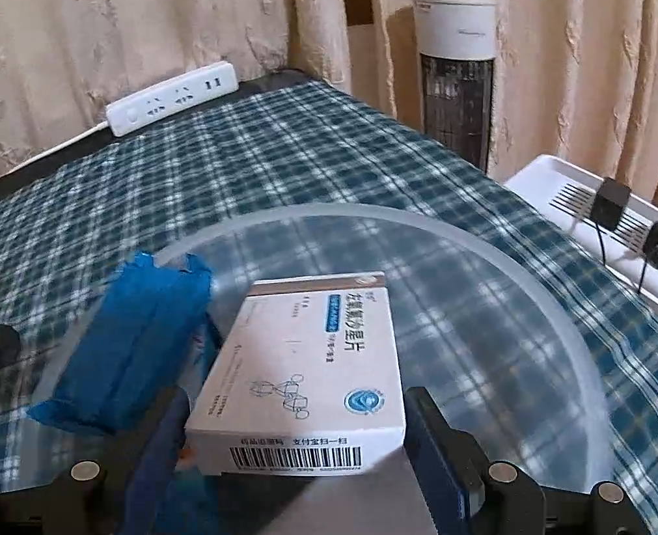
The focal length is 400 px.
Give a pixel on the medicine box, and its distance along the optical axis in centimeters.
(311, 366), 12.3 cm
